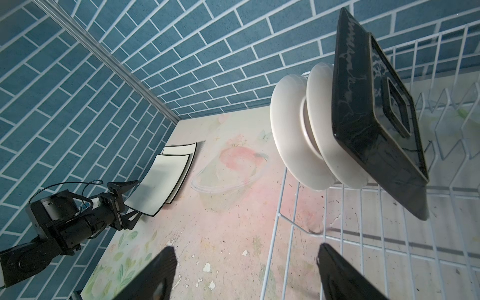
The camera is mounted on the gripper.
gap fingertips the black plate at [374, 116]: 17 centimetres
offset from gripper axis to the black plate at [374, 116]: right by 13 centimetres; up by 5 centimetres
